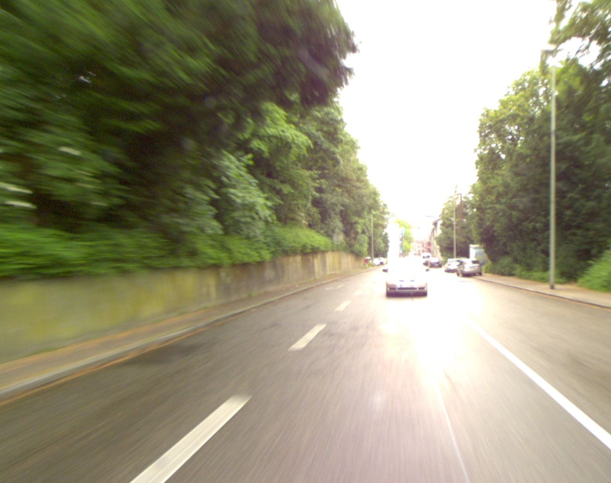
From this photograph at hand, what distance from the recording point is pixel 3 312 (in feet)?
27.1

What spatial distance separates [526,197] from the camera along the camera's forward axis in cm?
2193

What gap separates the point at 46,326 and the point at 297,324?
5304mm

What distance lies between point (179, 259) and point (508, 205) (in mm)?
19817

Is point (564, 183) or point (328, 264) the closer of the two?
point (564, 183)

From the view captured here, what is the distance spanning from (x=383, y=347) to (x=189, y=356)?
11.9 feet

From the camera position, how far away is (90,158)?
9.61 m

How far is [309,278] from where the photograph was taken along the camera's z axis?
3208cm

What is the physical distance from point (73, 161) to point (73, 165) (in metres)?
0.15

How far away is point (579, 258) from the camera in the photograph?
64.8 ft

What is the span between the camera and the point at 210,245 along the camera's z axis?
1591 centimetres

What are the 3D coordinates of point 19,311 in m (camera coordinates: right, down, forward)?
(-4.53, 1.19, 8.59)

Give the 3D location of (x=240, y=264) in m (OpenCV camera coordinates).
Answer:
(-2.27, 0.93, 18.42)

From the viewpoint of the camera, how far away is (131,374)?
790cm

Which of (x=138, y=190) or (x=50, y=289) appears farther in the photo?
(x=138, y=190)

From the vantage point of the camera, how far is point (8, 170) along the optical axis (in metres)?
9.88

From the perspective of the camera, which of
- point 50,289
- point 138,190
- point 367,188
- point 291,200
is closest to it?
point 50,289

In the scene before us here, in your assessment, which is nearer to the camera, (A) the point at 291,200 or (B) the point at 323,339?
(B) the point at 323,339

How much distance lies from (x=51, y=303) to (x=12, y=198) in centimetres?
206

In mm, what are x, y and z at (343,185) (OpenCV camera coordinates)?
(4081, -5373, 44666)

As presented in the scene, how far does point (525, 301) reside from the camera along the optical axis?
16.0 meters

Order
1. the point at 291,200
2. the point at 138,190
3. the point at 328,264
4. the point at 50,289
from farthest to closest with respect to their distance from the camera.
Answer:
1. the point at 328,264
2. the point at 291,200
3. the point at 138,190
4. the point at 50,289

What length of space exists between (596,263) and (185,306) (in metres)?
18.1
